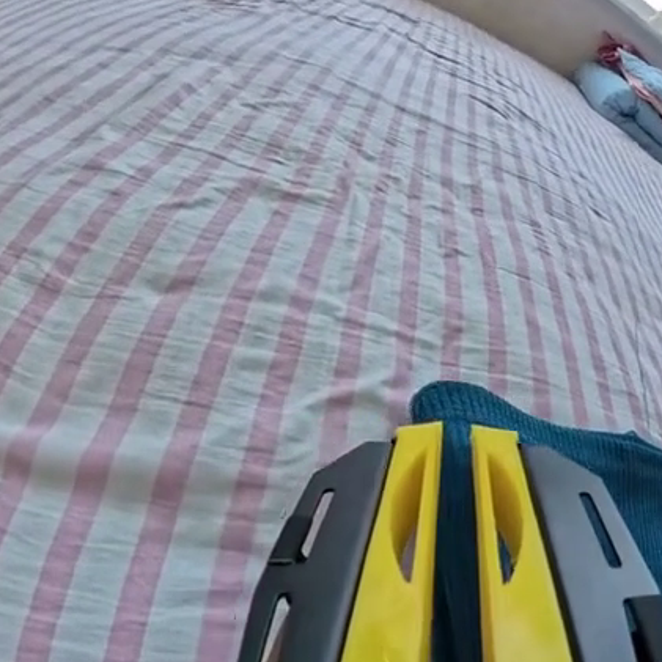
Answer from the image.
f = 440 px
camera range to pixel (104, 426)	10 in
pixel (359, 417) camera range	12 in
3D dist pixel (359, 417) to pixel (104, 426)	7 in
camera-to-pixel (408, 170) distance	23 in
